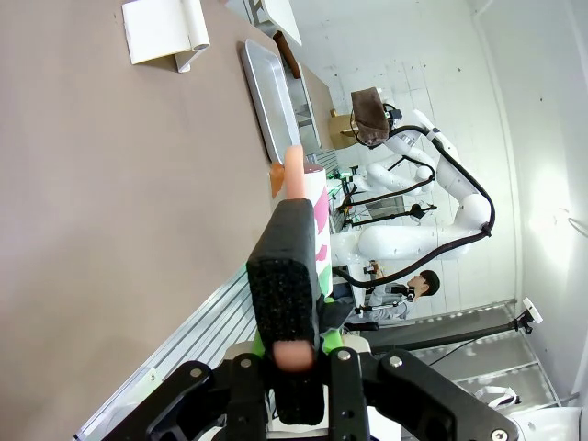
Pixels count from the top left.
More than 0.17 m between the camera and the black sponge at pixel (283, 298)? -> no
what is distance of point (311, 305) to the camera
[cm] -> 10.0
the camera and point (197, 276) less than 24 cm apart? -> no
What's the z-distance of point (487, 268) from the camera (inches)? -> 160.5
